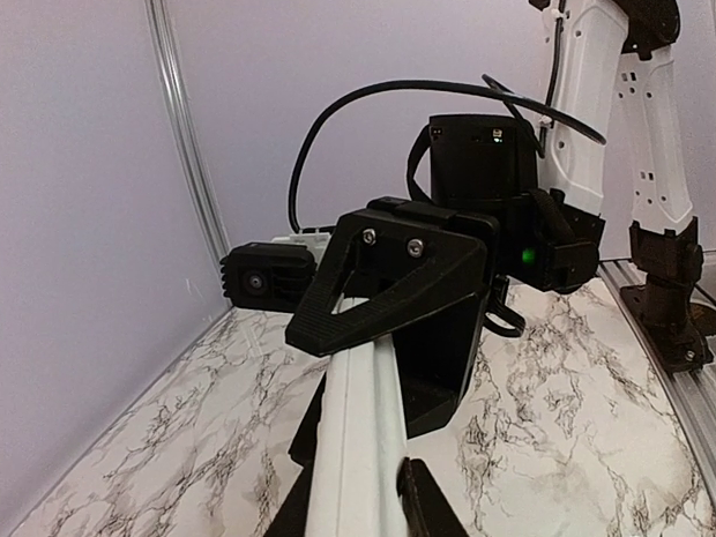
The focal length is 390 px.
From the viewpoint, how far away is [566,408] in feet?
1.114

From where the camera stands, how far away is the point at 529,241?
0.799 feet

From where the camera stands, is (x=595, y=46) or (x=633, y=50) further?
(x=633, y=50)

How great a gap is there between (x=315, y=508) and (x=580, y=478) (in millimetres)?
310

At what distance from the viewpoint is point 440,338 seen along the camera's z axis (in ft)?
0.561

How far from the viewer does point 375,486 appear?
0.217ft

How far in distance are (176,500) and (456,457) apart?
290mm

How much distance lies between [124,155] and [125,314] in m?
0.276

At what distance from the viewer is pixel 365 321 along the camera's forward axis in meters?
0.119

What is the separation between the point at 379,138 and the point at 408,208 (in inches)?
19.22

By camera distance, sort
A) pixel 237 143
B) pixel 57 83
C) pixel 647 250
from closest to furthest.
pixel 647 250
pixel 57 83
pixel 237 143

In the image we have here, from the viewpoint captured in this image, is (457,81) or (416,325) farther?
(457,81)

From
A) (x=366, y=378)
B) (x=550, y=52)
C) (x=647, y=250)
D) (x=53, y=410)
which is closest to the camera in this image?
(x=366, y=378)

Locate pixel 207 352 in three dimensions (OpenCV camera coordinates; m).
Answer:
(-0.257, 0.143, 0.621)

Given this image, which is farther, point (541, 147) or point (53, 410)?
point (53, 410)

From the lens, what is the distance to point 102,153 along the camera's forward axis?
535 millimetres

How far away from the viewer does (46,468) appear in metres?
0.366

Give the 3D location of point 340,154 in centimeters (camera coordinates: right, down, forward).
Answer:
(-3.1, -19.9, 66.0)

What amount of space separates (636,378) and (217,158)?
0.785m

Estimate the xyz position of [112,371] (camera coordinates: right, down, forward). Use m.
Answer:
(-0.388, 0.161, 0.519)

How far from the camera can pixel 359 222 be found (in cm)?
16.4

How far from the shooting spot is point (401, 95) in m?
0.588

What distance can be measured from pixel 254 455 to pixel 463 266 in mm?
351
